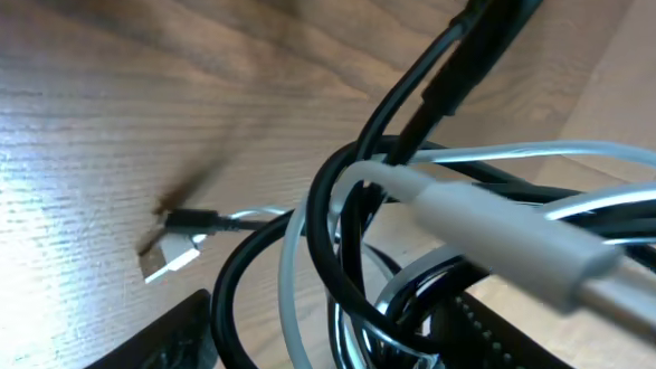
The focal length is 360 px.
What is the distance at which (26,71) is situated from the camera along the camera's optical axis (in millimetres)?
106

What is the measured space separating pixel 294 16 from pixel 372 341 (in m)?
0.136

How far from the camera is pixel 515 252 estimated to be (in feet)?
0.186

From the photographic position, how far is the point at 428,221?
0.233 feet

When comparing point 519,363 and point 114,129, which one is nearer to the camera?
point 519,363

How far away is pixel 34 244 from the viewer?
131 millimetres

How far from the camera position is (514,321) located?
0.813m

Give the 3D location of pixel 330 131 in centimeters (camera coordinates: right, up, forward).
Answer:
(0.1, 3.2, 21.7)

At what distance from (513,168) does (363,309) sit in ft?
1.860

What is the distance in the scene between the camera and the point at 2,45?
0.329 ft

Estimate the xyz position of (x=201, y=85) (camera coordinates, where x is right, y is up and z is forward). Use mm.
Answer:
(-51, 40, 146)

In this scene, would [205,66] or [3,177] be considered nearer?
[3,177]

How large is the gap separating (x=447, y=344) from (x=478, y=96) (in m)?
0.308

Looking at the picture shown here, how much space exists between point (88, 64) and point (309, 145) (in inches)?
4.53

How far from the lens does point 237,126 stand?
0.168 m

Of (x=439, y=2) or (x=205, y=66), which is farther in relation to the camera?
(x=439, y=2)

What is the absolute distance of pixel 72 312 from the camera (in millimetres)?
154

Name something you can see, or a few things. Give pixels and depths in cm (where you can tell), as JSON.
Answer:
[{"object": "white cable", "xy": [496, 223]}, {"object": "small plug", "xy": [174, 253], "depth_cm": 16.9}]
